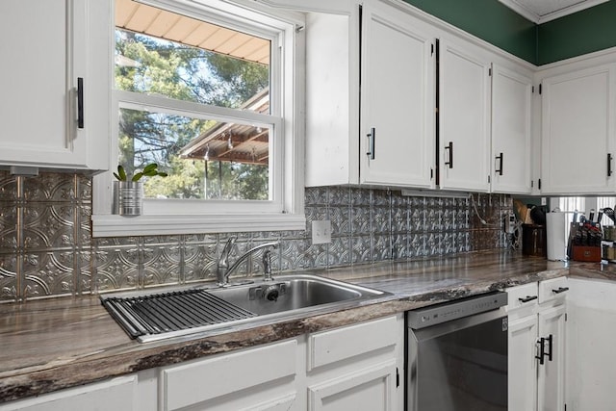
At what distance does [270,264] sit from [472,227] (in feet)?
5.72

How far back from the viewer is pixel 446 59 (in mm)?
2139

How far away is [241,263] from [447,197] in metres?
1.58

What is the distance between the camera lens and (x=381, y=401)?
54.1 inches

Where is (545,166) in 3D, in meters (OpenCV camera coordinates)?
(1.69, -0.28, 2.74)

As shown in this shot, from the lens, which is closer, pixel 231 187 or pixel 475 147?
pixel 231 187

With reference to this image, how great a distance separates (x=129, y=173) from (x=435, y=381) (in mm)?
1483

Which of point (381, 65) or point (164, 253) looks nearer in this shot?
point (164, 253)

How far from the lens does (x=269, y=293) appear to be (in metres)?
1.66

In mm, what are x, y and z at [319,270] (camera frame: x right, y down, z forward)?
(57, 335, 1962)

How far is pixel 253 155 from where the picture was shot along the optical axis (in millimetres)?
1959

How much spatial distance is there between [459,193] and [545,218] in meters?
0.70

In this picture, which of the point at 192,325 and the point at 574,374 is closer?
the point at 192,325

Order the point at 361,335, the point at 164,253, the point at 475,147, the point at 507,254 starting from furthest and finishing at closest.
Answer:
the point at 507,254, the point at 475,147, the point at 164,253, the point at 361,335

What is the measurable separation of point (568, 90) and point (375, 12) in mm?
1685

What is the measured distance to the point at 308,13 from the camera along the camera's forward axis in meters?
1.95

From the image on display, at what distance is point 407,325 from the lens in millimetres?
1439

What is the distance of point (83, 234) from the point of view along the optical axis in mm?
1380

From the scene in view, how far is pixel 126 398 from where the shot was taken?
0.88 metres

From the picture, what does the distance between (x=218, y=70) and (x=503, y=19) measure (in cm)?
215

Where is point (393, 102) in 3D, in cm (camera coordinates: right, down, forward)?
(42, -51, 190)

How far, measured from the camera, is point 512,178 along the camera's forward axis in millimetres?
2592

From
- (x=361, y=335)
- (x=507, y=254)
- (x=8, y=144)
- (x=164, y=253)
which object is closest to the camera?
(x=8, y=144)
